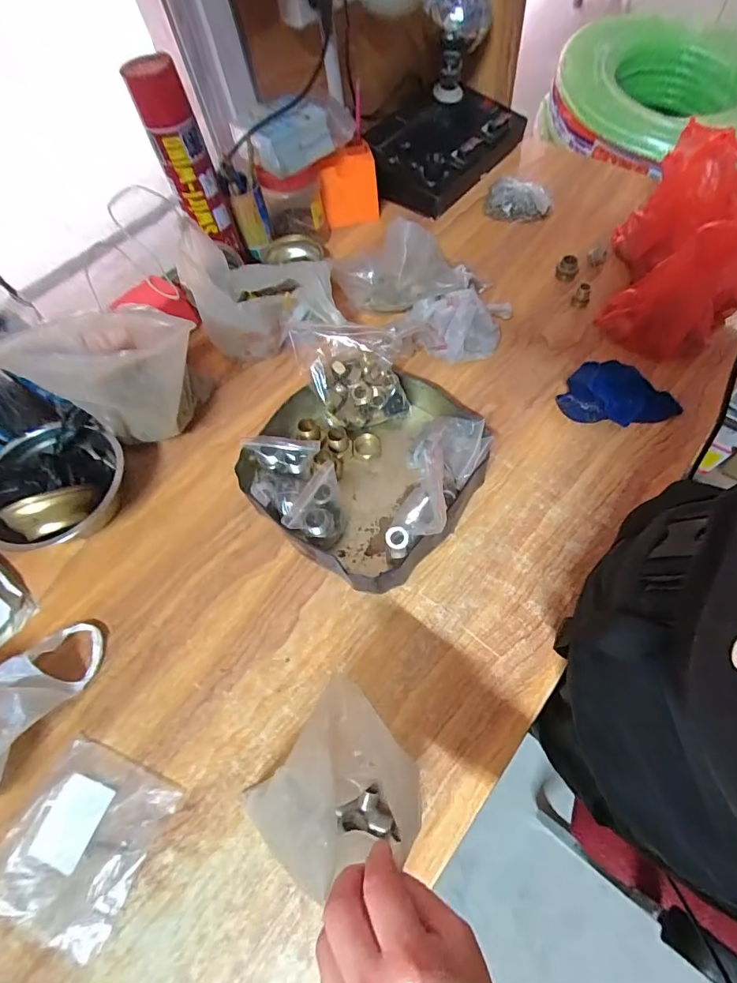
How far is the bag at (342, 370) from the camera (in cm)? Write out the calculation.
Endpoints: (289, 337), (405, 337)
Real size: about 15.0 cm
Size in the image = 405 - 289 = 116 px
Focal length: about 440 px
Distance = focal length * real size / size in the image = 440 * 15.0 / 116 = 56.9 cm
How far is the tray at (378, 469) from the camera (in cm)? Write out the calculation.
Endpoints: (442, 387), (294, 545)
Real size: about 26.9 cm
Size in the image = sqrt((442 - 294)^2 + (545 - 387)^2) = 216 px
Distance = focal length * real size / size in the image = 440 * 26.9 / 216 = 54.8 cm
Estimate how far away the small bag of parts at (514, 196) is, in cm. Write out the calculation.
Endpoints: (485, 196), (552, 207)
Real size: about 12.1 cm
Size in the image = sqrt((552 - 485)^2 + (207 - 196)^2) = 68 px
Distance = focal length * real size / size in the image = 440 * 12.1 / 68 = 78.3 cm
